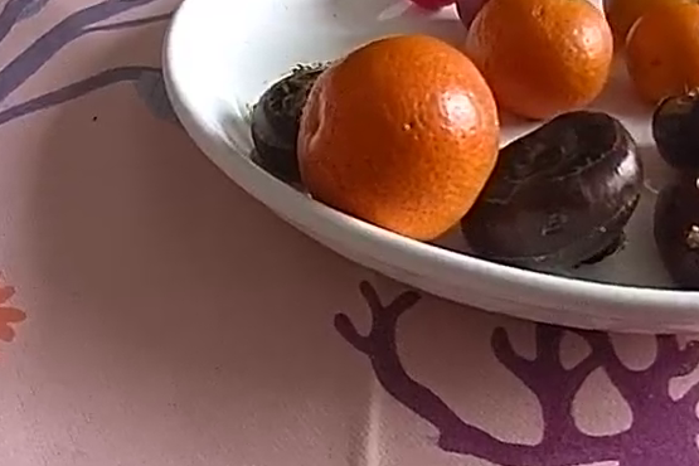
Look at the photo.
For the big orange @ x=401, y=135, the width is 0.042 m.
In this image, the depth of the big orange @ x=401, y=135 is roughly 0.150 m.
